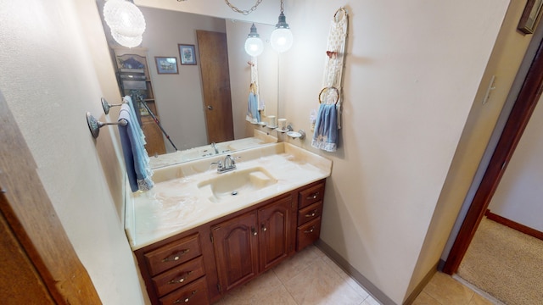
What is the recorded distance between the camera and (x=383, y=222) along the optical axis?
4.21 feet

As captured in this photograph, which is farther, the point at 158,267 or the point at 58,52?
the point at 158,267

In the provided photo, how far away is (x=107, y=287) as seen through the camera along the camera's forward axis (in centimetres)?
46

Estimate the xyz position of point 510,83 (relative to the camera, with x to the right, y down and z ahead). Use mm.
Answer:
(1336, -387, 1111)

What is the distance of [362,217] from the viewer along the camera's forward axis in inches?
55.4

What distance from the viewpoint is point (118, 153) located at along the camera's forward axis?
1.22m

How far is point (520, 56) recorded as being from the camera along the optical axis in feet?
3.40

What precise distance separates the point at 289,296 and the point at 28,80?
1726 millimetres

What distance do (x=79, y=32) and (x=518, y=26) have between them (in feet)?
6.17

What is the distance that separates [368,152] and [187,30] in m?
1.45

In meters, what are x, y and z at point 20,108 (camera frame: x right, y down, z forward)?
(-0.33, -0.06, 0.26)

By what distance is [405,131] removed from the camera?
1.09m

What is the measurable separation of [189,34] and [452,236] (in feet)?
8.04

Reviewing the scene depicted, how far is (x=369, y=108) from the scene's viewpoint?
1.22 meters

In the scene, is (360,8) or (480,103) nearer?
(480,103)

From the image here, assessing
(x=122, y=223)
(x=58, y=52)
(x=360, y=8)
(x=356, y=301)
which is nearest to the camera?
(x=58, y=52)

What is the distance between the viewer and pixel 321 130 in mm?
1476

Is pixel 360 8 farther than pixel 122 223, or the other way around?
pixel 360 8

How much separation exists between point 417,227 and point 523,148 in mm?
1820

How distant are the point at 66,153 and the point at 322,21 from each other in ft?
5.01

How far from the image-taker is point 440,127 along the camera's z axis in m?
0.96

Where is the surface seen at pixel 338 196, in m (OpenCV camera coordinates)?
(0.53, 0.35, 1.55)

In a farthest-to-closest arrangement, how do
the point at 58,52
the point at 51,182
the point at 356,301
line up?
the point at 356,301, the point at 58,52, the point at 51,182
